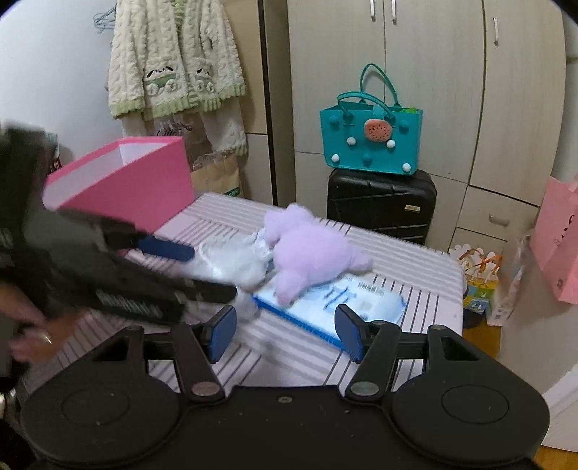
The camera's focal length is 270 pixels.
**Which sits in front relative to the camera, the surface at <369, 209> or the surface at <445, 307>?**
the surface at <445, 307>

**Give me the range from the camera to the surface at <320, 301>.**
around 8.8 inches

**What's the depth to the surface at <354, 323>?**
around 4.2 inches

